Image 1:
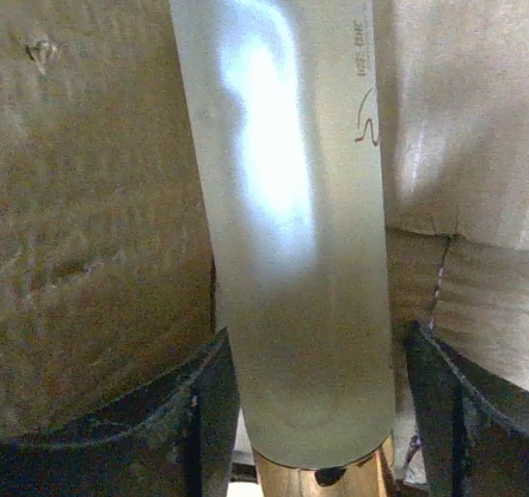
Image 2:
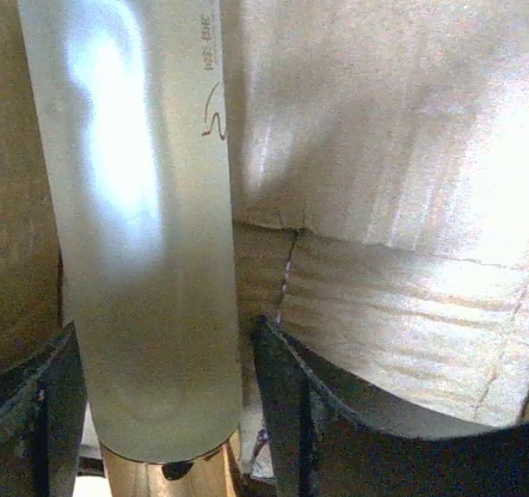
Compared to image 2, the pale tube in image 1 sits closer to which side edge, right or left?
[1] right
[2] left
[1] right
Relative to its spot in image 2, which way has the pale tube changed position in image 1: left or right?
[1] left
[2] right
[2] right
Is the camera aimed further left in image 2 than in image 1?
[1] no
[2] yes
[1] no
